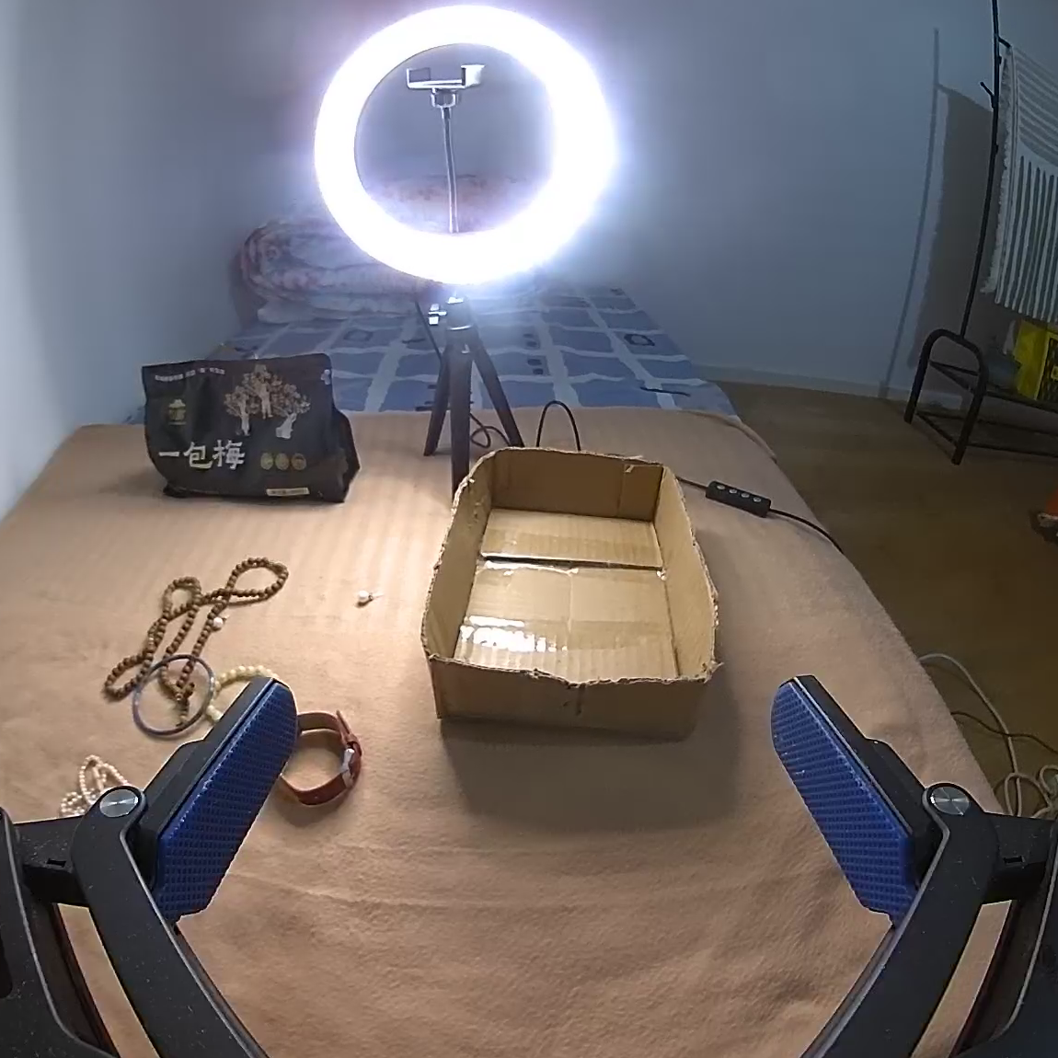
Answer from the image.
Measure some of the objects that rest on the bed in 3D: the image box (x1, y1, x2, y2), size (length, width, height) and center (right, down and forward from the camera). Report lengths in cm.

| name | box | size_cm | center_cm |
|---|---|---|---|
| cardboard box | [422, 448, 717, 737] | [26.6, 18.8, 6.6] | [3.2, 3.3, 41.7] |

